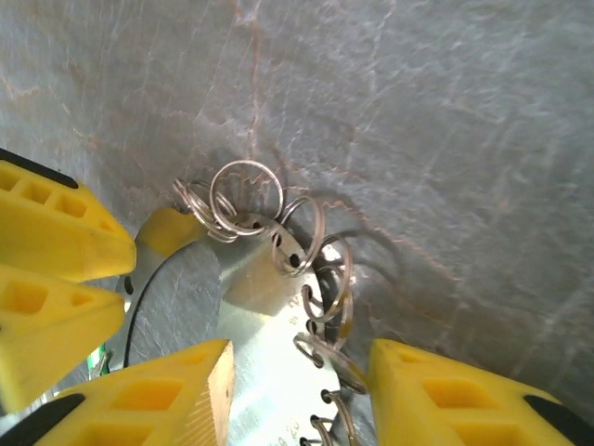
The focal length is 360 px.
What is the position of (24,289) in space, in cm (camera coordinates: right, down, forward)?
(-8.0, 2.0, 10.4)

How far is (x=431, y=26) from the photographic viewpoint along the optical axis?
81 mm

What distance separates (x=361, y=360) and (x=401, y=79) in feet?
0.24

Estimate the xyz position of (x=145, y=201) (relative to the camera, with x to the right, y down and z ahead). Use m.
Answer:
(-0.070, -0.008, 0.162)

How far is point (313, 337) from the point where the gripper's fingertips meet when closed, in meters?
0.01

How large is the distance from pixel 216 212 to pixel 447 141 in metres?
0.08

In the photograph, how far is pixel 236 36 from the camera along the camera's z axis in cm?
12.0

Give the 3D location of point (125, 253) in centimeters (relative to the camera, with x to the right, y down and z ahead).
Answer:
(-7.0, 1.3, 14.4)

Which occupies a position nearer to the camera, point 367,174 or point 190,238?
point 367,174

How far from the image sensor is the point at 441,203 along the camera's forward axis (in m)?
0.08

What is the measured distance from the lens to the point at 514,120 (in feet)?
0.24

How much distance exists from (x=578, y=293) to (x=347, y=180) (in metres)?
0.06

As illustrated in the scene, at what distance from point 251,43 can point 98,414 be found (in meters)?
0.11

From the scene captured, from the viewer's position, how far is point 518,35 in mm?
71

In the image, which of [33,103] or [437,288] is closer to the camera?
[437,288]

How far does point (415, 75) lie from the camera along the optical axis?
0.08 meters

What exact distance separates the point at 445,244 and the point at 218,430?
0.07 m

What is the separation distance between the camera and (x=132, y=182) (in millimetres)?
169

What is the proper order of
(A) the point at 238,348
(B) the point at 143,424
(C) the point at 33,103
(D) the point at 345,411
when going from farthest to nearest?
(C) the point at 33,103
(A) the point at 238,348
(D) the point at 345,411
(B) the point at 143,424

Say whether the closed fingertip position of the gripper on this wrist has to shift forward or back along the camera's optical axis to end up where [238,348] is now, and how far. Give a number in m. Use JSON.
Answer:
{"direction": "forward", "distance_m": 0.035}

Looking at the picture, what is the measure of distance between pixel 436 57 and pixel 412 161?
23mm

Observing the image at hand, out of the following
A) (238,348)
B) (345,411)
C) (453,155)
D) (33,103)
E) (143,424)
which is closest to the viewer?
(143,424)

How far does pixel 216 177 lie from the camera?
13.0 centimetres

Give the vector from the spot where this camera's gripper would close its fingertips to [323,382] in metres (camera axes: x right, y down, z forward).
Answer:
(0.006, 0.012, 0.012)

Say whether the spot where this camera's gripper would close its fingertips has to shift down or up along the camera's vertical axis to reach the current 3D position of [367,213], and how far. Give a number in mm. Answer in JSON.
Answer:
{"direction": "up", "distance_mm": 37}

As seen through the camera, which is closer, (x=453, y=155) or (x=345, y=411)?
(x=453, y=155)

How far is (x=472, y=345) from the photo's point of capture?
0.08 meters
